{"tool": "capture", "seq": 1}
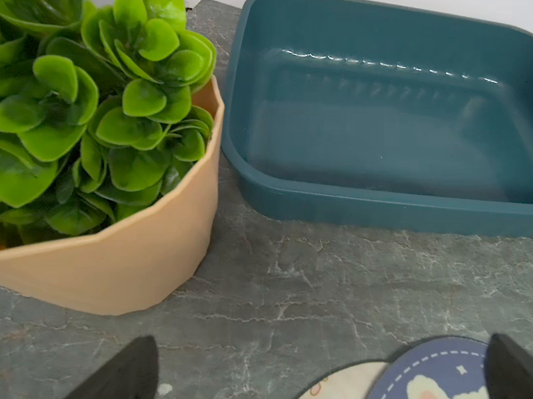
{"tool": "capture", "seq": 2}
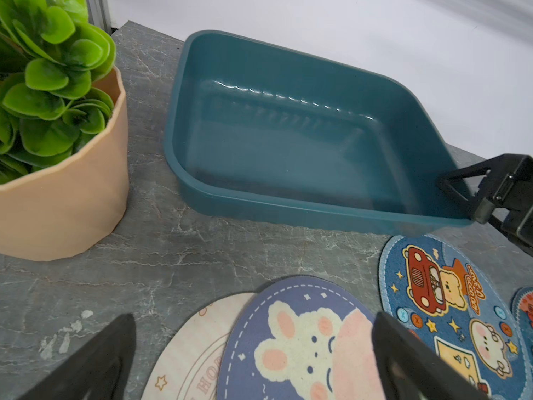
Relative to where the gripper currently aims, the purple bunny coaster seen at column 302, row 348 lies 50 mm right and 125 mm down.
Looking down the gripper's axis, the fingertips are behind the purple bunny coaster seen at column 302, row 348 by 70 mm.
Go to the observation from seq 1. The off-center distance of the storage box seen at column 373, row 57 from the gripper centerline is 74 mm right.
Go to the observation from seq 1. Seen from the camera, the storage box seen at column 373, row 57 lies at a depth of 395 mm.
